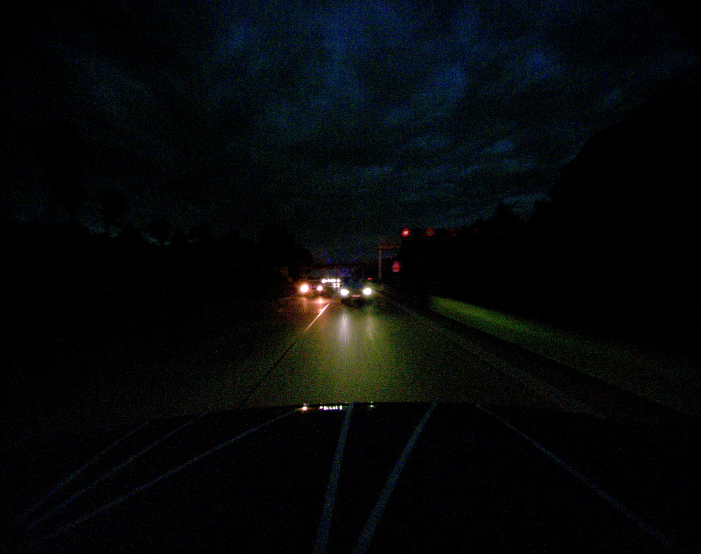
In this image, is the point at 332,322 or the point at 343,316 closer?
the point at 332,322

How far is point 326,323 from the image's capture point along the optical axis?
30.1 feet

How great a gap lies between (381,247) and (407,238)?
433cm

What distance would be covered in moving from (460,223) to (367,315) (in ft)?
114

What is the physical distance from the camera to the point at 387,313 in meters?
10.8

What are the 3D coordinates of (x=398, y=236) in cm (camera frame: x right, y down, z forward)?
(760, -705, 4003)

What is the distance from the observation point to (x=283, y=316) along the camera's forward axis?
36.1 ft

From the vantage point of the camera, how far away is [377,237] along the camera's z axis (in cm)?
4078

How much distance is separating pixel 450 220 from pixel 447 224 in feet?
3.16

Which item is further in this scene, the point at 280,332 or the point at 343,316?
the point at 343,316

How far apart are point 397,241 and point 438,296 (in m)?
31.8

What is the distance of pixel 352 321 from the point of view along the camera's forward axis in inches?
367

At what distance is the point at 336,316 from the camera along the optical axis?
1071 centimetres

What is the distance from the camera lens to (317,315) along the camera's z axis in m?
11.2

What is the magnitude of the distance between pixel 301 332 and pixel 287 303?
9.81 m

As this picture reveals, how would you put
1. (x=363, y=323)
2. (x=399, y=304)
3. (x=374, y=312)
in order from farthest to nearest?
(x=399, y=304), (x=374, y=312), (x=363, y=323)

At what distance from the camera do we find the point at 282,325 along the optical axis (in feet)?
29.6

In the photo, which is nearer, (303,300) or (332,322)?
(332,322)

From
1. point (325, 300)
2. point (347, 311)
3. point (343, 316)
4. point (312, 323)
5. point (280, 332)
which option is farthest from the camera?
point (325, 300)

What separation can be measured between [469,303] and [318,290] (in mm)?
16566

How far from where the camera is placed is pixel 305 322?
31.4 feet

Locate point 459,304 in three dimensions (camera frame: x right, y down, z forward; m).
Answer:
(3.58, 0.81, 8.23)

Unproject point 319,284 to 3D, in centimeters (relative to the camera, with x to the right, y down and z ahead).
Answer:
(-330, 47, 2493)
